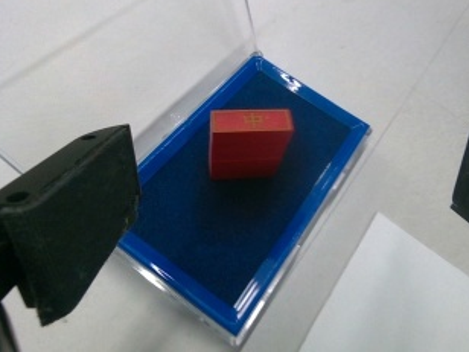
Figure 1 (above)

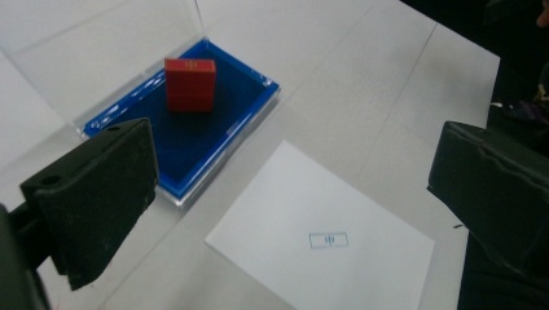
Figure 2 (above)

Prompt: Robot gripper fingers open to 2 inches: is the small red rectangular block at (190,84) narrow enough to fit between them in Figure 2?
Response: yes

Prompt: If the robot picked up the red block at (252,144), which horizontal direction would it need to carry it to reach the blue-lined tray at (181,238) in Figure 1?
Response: left

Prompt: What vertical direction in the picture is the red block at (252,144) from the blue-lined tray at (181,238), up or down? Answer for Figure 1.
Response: up

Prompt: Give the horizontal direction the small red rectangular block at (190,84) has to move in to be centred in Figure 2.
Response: right

